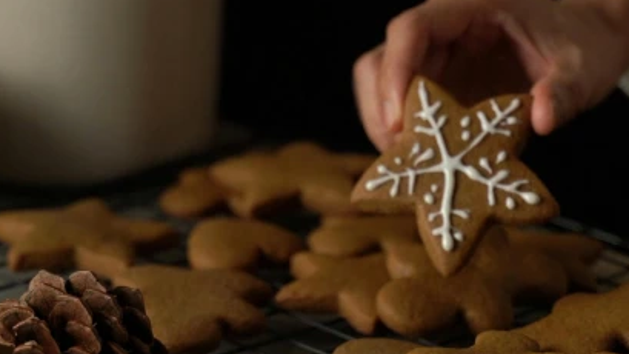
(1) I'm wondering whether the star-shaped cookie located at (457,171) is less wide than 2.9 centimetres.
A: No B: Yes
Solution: A: No
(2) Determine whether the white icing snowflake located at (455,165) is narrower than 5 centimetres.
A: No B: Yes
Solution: A: No
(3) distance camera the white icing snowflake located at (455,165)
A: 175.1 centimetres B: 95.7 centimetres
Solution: B: 95.7 centimetres
